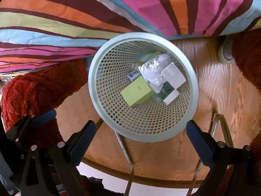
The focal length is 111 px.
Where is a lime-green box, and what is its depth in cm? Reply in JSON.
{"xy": [137, 91], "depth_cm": 31.7}
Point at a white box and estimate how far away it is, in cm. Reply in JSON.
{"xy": [173, 75], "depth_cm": 20.9}
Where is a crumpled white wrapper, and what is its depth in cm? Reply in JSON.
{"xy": [153, 71], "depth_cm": 29.3}
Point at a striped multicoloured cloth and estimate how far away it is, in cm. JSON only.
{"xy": [103, 6], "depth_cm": 7.9}
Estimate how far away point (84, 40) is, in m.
0.158
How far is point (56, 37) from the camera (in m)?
0.110
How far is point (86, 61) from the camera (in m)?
0.363
